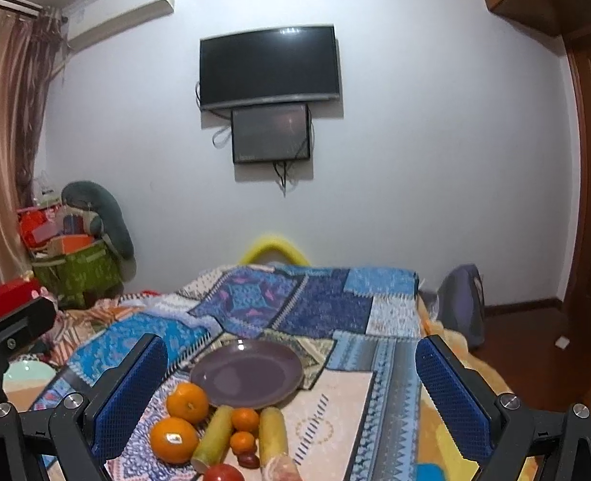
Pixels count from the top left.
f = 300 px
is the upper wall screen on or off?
It looks off, the screen is just dark.

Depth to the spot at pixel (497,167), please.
4.7 ft

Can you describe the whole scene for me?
A patchwork cloth is spread out in a room, with a dark round plate and a group of round orange and long greenish-yellow items on it. Two dark screens hang one above the other on a pale wall behind. There's a curtain and a pile of colourful things on the left, and the gripper's black and blue jaws show at both sides.

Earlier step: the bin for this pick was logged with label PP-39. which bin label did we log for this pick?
PP-39

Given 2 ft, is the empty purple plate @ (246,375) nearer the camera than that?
yes

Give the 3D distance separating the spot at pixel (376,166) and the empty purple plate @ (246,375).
4.2 ft

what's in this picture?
A gripper's view of a room with a patchwork cloth holding a plate and fruit- and vegetable-like items, and screens on the far wall.

